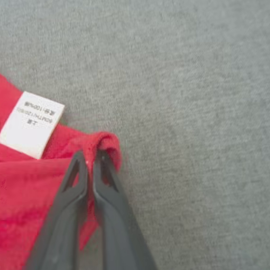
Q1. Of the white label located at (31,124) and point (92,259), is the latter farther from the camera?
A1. no

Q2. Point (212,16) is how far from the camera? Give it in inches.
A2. roughly 6.2 in

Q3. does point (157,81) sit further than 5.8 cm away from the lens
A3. yes

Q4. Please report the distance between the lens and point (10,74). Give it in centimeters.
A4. roughly 15.4 cm

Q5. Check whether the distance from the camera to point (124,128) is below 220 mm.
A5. yes

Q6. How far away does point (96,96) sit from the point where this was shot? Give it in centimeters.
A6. roughly 14.1 cm

